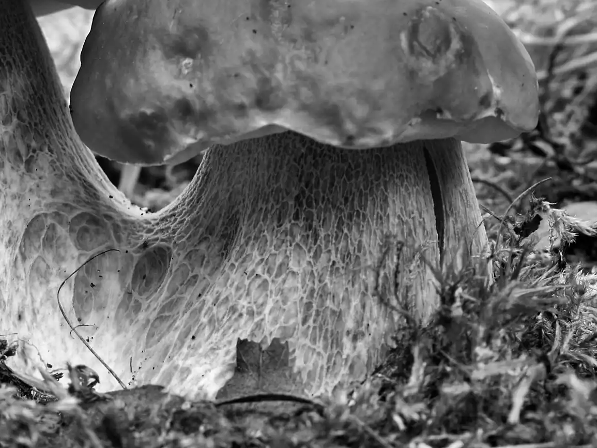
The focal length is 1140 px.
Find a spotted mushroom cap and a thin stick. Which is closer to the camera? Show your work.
Spotted mushroom cap: at (297, 53), depth ≈ 22.9 cm
Thin stick: at (75, 328), depth ≈ 27.3 cm
Depths: 22.9 < 27.3
Closer to the camera: spotted mushroom cap
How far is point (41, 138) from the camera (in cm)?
28.8
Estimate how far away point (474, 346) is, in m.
0.234
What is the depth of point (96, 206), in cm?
28.8
